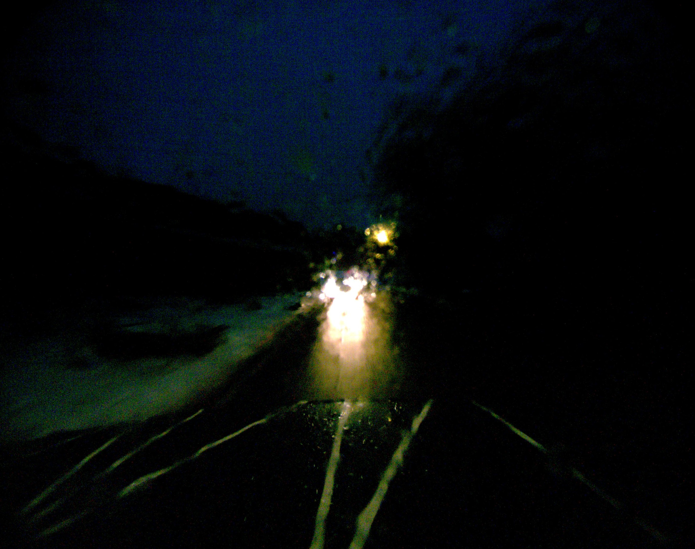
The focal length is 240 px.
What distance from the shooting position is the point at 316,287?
97.6 ft

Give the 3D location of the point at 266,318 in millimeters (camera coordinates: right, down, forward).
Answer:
(-3118, 1564, 9252)

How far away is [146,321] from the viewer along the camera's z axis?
321 inches

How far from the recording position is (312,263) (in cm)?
2931

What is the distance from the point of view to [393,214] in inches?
499

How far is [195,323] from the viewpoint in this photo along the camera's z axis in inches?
314

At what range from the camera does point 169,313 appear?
9.79 metres

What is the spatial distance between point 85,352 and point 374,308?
784 centimetres

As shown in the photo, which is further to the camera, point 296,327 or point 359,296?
point 359,296

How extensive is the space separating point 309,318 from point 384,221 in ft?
22.1

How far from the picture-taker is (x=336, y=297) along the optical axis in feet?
54.4

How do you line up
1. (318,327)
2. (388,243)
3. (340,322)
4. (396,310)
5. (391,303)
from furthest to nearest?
(388,243)
(391,303)
(396,310)
(340,322)
(318,327)

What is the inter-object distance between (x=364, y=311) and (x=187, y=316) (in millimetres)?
6623

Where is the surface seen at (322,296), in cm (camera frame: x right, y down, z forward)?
(-204, 152, 1894)

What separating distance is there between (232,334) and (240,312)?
430 centimetres

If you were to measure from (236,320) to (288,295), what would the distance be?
12474 millimetres

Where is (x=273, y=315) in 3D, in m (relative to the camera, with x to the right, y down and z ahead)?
(-3.04, 1.54, 9.87)

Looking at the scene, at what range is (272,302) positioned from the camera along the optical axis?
569 inches

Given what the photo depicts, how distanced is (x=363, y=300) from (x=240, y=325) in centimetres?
669

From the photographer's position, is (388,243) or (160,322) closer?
(160,322)

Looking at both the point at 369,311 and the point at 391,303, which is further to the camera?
the point at 391,303

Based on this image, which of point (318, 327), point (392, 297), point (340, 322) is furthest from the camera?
point (392, 297)

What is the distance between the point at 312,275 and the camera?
95.9 feet
